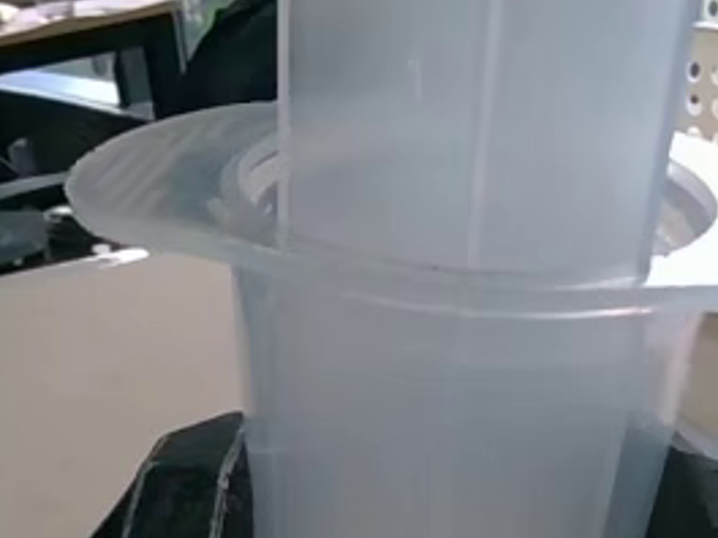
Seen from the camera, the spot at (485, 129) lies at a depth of 7 cm.
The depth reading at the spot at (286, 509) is 8 cm.
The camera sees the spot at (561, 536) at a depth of 8 cm.
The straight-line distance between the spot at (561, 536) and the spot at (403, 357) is 2 cm.
